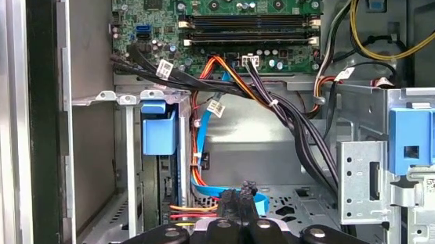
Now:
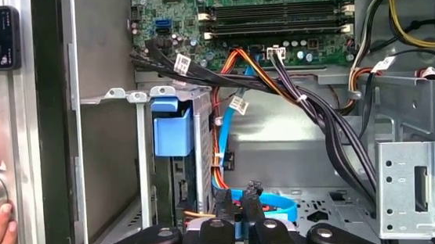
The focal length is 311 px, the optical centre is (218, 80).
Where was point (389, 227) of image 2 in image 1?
[349, 214]
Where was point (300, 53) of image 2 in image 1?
[272, 61]
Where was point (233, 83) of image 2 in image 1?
[212, 88]
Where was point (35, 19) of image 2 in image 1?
[31, 24]
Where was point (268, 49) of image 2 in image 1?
[243, 57]
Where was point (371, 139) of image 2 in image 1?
[333, 140]
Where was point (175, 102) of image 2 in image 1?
[163, 104]
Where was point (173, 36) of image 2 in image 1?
[153, 41]
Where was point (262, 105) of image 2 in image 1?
[234, 109]
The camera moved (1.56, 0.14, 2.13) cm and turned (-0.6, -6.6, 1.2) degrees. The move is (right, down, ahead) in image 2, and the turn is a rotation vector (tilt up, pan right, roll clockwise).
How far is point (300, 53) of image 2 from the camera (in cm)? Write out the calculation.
In image 1: (272, 61)
Lens distortion: small
With the camera's turn undone = (272, 61) rotated by (0.6, 6.6, -1.2) degrees = (309, 56)
Disparity in x = 309 − 300 = 9 px, too small to triangulate
Estimated depth ≈ 32.9 cm
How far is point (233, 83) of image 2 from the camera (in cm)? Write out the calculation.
In image 1: (212, 88)
Lens distortion: small
With the camera's turn undone = (212, 88) rotated by (0.6, 6.6, -1.2) degrees = (248, 85)
Disparity in x = 248 − 233 = 15 px
Pixels from centre = 248 − 218 = 30 px
Depth = (focal length × move right − pixels from centre × move ahead) ÷ disparity = (311 × 1.56 − 30 × 2.13) ÷ 15 = (485.16 − 63.9) ÷ 15 = 421.26 ÷ 15 = 28.1 cm
